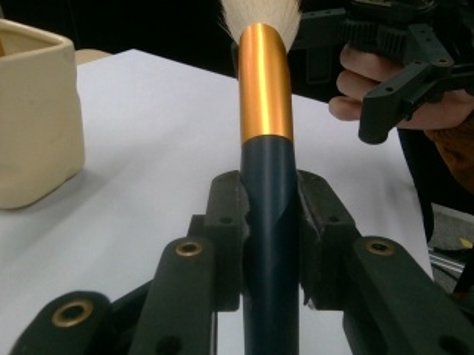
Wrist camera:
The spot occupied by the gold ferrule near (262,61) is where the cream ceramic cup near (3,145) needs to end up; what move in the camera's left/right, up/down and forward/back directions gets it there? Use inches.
right: 6.0, up: 0.6, back: 4.0
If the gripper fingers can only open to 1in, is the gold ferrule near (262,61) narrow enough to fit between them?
Yes.
